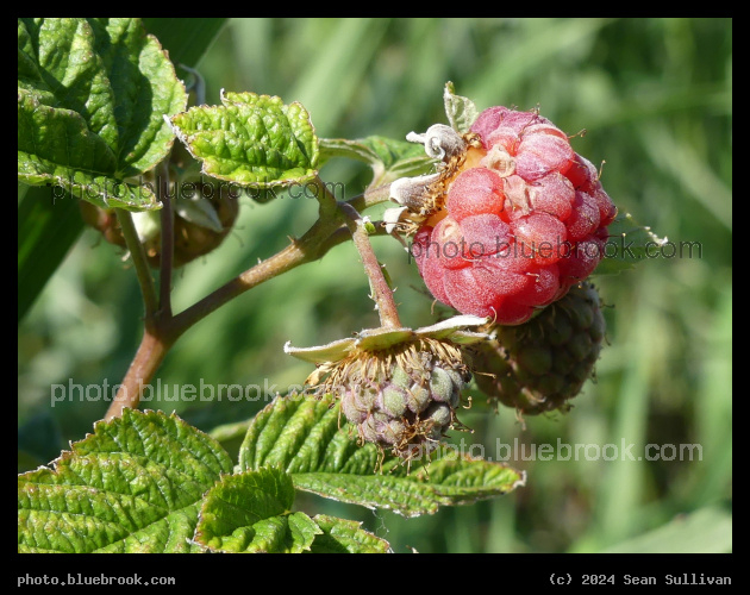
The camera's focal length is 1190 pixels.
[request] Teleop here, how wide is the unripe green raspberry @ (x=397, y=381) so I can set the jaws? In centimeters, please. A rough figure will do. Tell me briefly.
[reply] Maybe 1cm.
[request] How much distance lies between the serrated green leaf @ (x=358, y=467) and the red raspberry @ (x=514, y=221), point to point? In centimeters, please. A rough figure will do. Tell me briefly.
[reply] Around 3cm, point to point.
